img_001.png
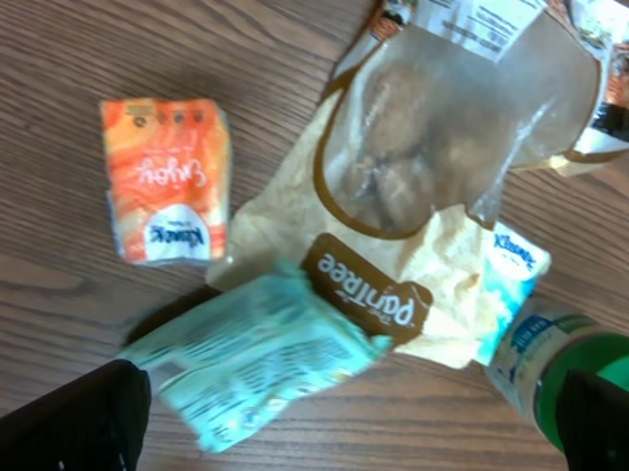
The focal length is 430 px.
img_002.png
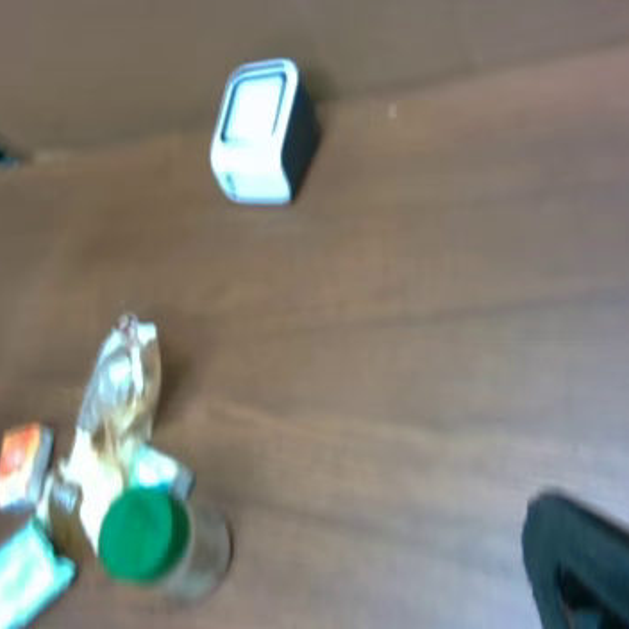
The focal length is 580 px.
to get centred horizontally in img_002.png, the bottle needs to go right.
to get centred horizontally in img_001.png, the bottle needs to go left.
